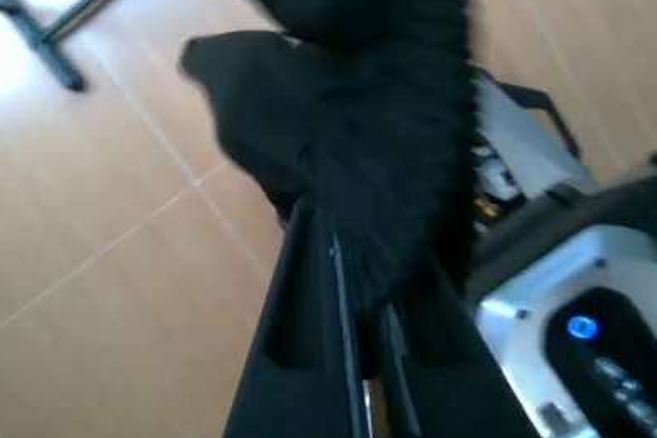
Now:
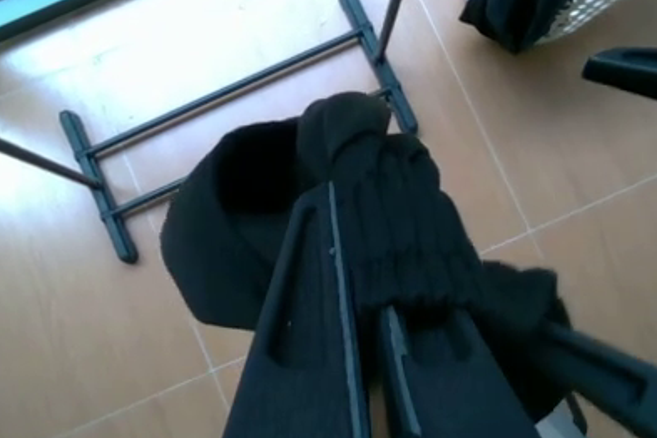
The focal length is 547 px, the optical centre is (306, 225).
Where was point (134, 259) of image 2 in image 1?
[81, 86]
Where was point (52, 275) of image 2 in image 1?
[0, 121]
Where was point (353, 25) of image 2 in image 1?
out of view
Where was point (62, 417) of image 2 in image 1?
[62, 259]
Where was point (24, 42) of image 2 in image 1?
out of view
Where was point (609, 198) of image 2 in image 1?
out of view
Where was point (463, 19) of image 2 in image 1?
out of view
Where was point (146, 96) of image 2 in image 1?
out of view
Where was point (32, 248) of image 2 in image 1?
out of view
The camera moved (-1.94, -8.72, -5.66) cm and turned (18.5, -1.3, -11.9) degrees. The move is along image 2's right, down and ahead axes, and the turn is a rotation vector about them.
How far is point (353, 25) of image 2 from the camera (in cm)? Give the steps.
Same point in image 1: out of view, so can't triangulate
Depth ≈ 132.2 cm
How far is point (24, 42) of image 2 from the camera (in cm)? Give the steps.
Same point in image 1: out of view, so can't triangulate
Depth ≈ 134.0 cm
